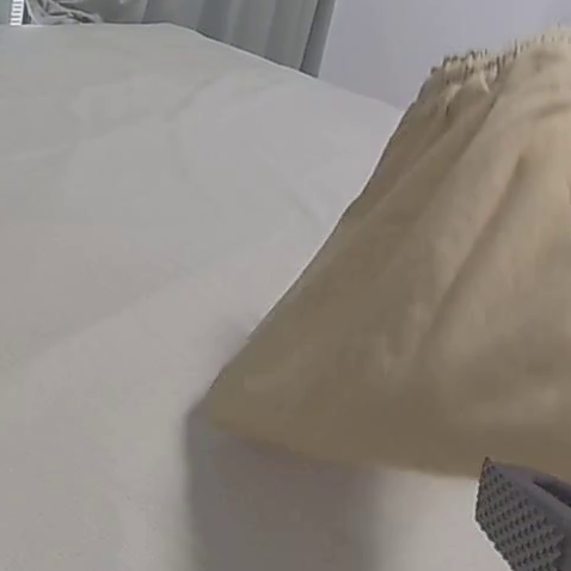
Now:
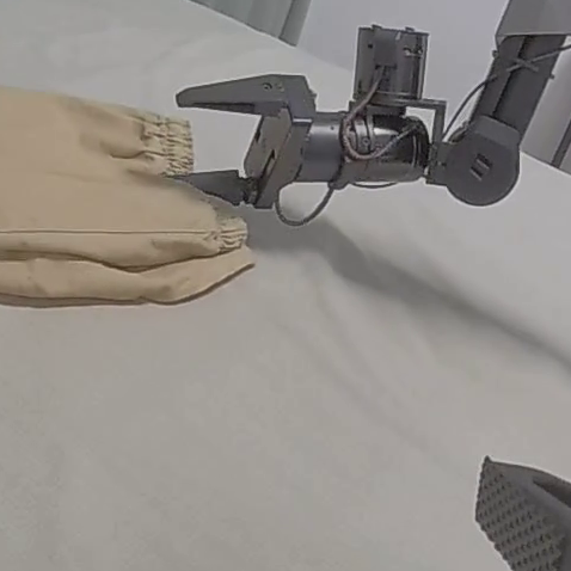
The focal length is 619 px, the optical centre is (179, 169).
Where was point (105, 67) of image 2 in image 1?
[132, 117]
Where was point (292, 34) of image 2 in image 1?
[312, 65]
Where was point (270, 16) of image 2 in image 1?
[289, 48]
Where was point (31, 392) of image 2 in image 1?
[82, 454]
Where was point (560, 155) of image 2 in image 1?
out of view
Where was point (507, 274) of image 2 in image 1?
hidden
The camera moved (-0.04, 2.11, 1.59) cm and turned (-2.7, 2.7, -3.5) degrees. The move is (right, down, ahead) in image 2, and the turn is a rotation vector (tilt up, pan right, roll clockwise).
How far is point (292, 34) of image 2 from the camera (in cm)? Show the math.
Match in image 1: (312, 65)
Lens distortion: small
With the camera's turn undone = (312, 65) rotated by (2.7, -2.7, 3.5) degrees = (290, 43)
Parallax in y = 43 − 34 = 9 px, too small to triangulate
Estimated depth ≈ 236.2 cm
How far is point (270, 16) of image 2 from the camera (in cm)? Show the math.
Match in image 1: (289, 48)
Lens distortion: small
With the camera's turn undone = (289, 48) rotated by (2.7, -2.7, 3.5) degrees = (268, 25)
Parallax in y = 25 − 16 = 9 px, too small to triangulate
Estimated depth ≈ 219.0 cm
